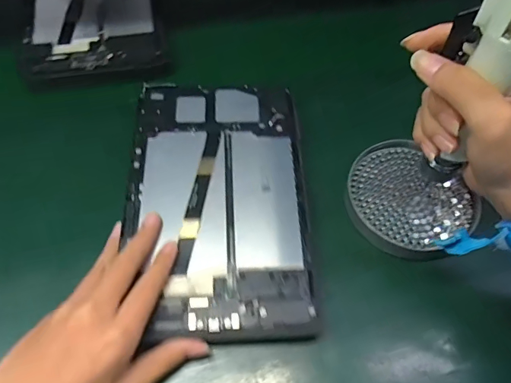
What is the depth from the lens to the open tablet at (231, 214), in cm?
37.0
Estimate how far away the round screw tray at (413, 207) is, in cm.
39.4
